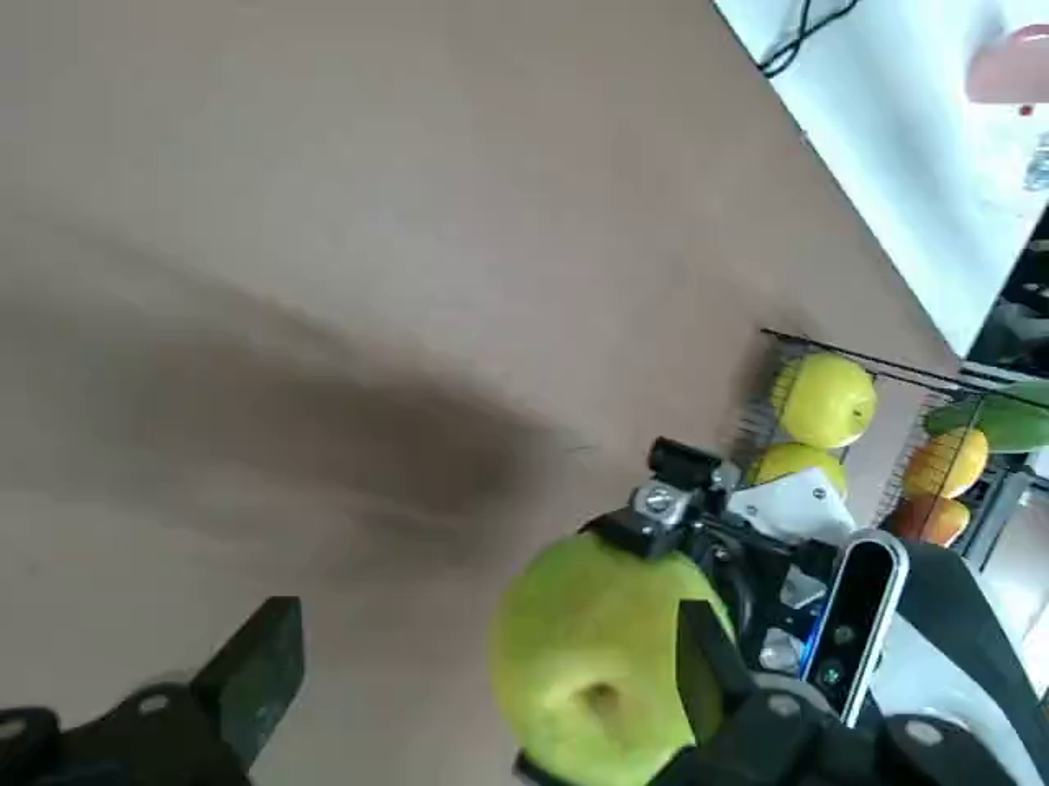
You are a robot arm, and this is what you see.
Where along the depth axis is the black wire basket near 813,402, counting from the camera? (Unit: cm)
About 73 centimeters.
